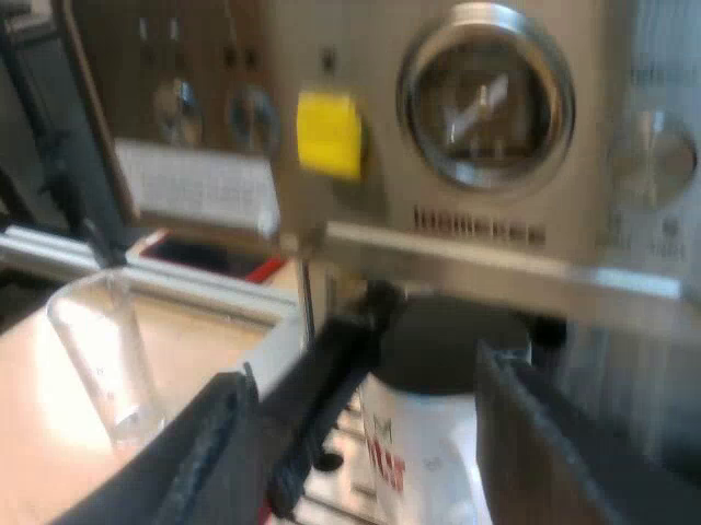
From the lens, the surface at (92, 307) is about 45 cm away.
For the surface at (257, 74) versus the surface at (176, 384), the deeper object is the surface at (176, 384).
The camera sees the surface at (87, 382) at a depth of 44 cm.
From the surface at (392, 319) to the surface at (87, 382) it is 26 cm.
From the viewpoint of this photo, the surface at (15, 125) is 123 cm away.
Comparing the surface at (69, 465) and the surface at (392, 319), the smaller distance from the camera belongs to the surface at (392, 319).
